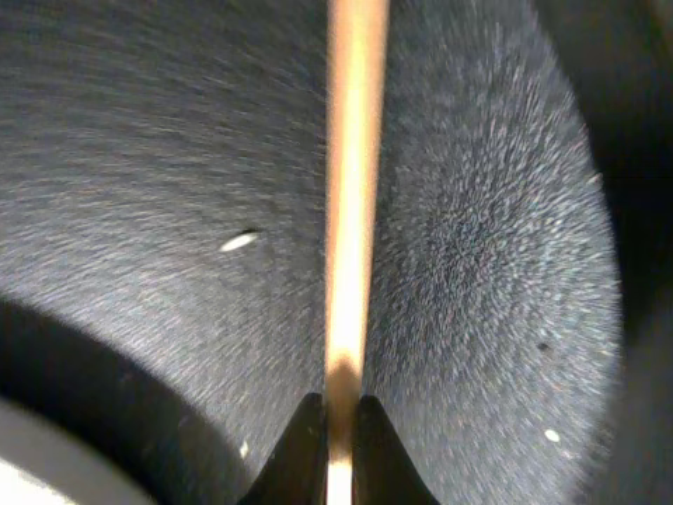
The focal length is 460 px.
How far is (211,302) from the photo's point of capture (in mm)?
101

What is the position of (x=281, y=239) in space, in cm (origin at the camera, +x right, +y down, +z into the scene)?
(-1.1, -0.3, 9.2)

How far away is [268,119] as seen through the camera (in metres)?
0.083

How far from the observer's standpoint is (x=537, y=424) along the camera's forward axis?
4.03 inches

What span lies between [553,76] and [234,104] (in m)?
0.054

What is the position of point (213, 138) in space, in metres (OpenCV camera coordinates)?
(-0.023, -0.022, 0.085)

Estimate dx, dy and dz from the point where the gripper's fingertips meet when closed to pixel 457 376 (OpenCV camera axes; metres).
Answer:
(0.028, -0.007, 0.005)

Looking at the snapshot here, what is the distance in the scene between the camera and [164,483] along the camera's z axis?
0.127 metres

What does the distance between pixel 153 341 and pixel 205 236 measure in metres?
0.032

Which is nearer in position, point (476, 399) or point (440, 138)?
point (440, 138)

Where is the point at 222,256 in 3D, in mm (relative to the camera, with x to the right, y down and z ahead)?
(-24, 1, 96)

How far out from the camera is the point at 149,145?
0.287 feet

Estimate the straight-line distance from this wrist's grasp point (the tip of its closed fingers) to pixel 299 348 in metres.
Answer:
0.017

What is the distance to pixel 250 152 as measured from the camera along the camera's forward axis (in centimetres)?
8.6

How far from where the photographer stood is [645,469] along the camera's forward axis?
0.103 metres

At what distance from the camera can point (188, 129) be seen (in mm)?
85

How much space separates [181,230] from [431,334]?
0.186 ft

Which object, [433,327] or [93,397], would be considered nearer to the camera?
[433,327]

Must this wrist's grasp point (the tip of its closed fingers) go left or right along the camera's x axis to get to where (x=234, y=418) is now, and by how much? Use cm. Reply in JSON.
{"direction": "left", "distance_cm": 2.5}

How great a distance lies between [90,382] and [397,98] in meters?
0.101

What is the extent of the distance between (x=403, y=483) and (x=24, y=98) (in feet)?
0.315

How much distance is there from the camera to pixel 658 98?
0.239ft

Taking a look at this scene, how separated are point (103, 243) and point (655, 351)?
0.117m

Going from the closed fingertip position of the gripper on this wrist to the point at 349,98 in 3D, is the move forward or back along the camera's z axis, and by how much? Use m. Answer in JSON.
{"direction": "back", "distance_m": 0.020}

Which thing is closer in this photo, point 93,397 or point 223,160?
point 223,160
